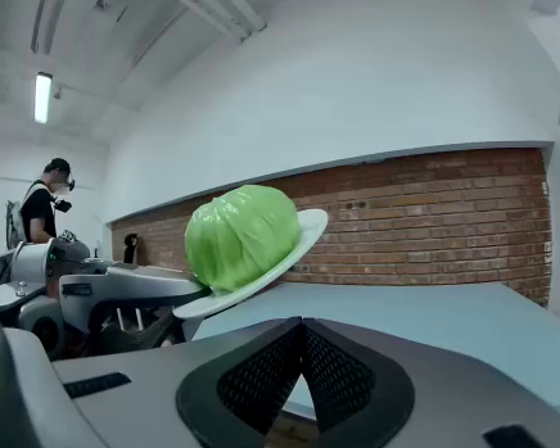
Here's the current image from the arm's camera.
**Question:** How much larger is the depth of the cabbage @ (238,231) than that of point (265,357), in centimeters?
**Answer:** 5.1

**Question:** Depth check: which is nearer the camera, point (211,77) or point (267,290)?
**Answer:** point (267,290)

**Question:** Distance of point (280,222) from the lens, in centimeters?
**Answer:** 13.8

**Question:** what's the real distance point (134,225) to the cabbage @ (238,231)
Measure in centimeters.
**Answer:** 303.9

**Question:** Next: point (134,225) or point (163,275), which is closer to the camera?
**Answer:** point (163,275)

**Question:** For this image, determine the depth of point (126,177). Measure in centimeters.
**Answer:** 237.2

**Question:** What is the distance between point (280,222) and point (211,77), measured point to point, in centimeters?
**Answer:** 191.9

